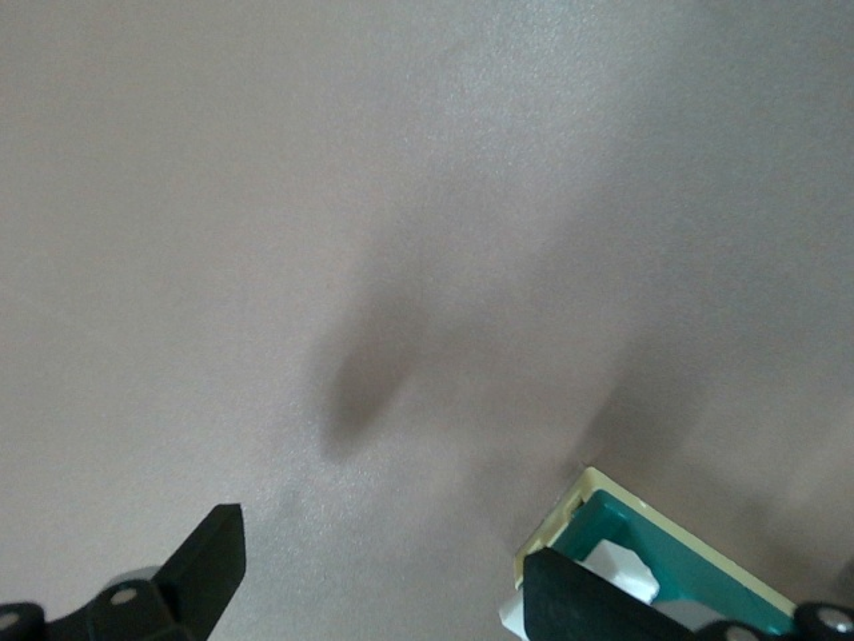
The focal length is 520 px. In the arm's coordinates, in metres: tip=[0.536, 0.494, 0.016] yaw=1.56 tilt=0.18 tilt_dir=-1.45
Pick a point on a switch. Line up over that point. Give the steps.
Switch: at (669, 548)
Going straight down, the gripper lands at: (405, 491)
Offset right in the picture ≈ 0.080 m
Offset up in the picture ≈ -0.001 m
Picture right, in the arm's axes = (cos(yaw), sin(yaw)) = (cos(1.56), sin(1.56)) = (0.011, 1.000)
Picture up, in the arm's axes = (-sin(yaw), cos(yaw)) = (-1.000, 0.011)
Move = offset right × picture right + offset up × picture up = 0.080 × (0.011, 1.000) + (-0.001) × (-1.000, 0.011) = (0.002, 0.080) m
New position = tip + move = (0.536, 0.494) + (0.002, 0.080) = (0.538, 0.574) m
Distance to move = √(0.002² + 0.080²) = 0.080 m
Lined up already (within 0.02 m)? 0.080 ≥ 0.02, so no
